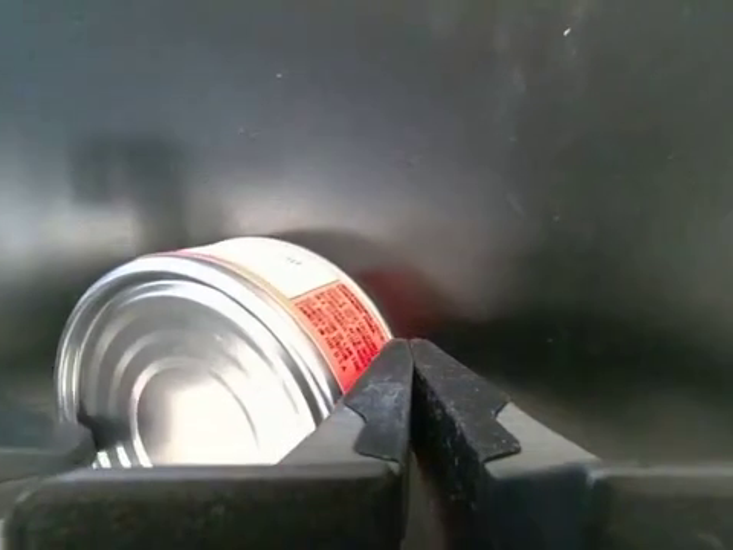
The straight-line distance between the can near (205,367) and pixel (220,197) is 5 cm.
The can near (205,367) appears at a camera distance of 11 cm.
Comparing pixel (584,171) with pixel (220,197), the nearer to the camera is pixel (584,171).
